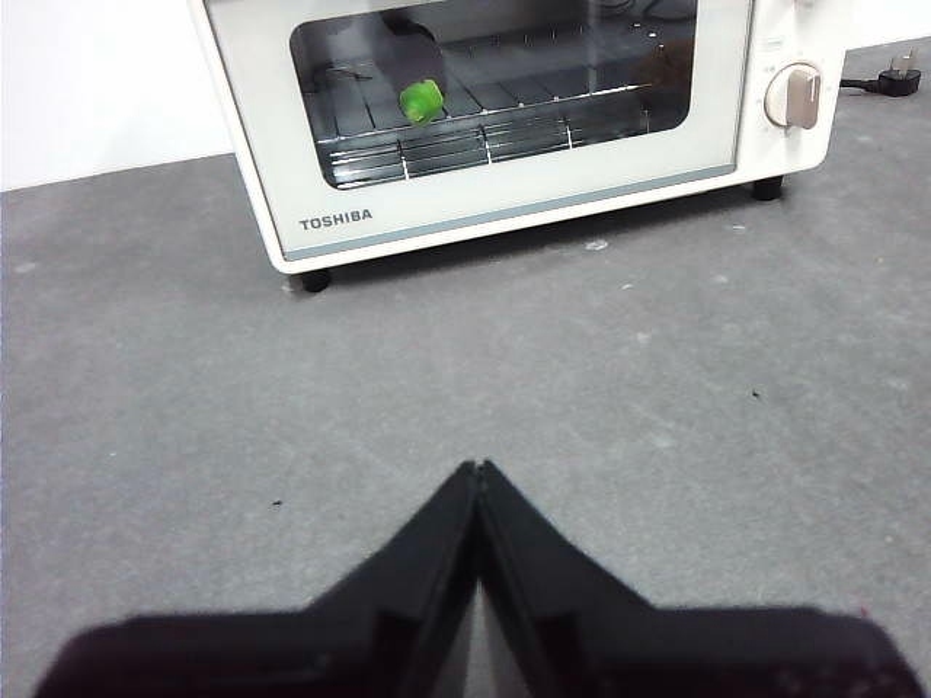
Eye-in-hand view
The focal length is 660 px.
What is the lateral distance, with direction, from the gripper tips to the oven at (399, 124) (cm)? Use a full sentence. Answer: The sideways correction needed to align the end effector with the oven at (399, 124) is 4.5 centimeters left.
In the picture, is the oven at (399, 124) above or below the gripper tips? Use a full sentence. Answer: In the picture, the oven at (399, 124) is above the gripper tips.
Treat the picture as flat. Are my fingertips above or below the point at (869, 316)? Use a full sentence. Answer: In the picture, the fingertips are below the point at (869, 316).
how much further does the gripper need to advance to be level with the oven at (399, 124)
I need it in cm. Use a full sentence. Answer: Moving straight along its axis, the tool tip reaches the level of the oven at (399, 124) after 28.8 centimeters.
